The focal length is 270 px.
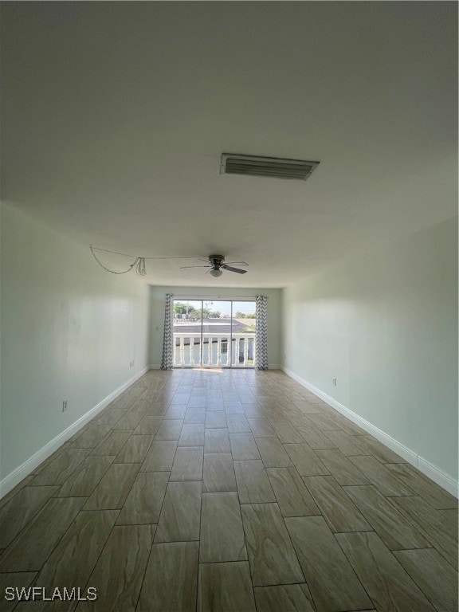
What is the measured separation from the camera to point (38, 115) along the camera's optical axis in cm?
117

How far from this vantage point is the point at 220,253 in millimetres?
3627

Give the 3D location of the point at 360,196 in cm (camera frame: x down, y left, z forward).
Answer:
(-75, -90, 187)

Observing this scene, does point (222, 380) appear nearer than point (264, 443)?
No

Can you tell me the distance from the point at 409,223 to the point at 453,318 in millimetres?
881

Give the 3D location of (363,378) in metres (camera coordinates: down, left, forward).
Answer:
(0.93, -1.71, 3.48)

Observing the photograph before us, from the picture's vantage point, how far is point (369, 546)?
1.67 m

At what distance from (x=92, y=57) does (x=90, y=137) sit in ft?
1.45

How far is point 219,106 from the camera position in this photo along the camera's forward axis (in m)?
1.12

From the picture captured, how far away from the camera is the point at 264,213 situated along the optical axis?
2232mm

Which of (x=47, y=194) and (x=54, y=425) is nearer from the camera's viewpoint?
(x=47, y=194)

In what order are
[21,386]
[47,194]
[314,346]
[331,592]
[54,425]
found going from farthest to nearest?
[314,346] → [54,425] → [21,386] → [47,194] → [331,592]

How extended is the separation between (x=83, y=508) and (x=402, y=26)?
3013 mm

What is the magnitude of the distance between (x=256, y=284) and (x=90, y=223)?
4.63 m

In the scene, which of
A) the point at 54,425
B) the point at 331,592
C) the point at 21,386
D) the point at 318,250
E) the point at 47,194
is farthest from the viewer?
the point at 318,250

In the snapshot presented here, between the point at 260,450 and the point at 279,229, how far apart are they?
227 cm

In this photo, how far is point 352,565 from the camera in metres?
1.54

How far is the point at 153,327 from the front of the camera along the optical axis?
23.6ft

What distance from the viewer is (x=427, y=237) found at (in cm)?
252

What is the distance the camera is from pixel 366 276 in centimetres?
350

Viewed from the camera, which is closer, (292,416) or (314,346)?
(292,416)

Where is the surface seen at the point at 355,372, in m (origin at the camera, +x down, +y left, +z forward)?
(0.90, -1.70, 3.70)

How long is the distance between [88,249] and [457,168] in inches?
143
